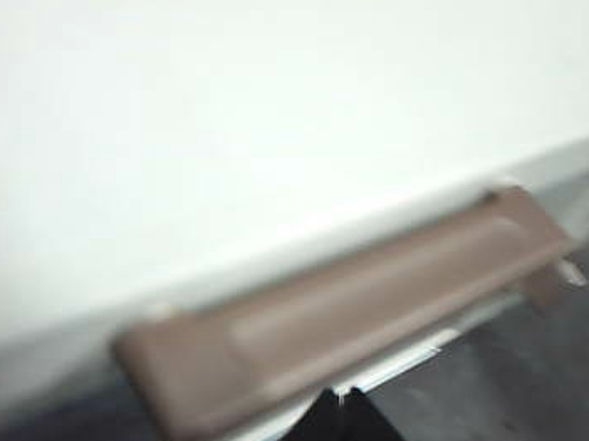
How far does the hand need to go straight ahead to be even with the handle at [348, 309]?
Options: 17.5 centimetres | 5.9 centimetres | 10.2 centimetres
5.9 centimetres
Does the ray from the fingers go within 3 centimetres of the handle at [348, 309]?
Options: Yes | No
Yes
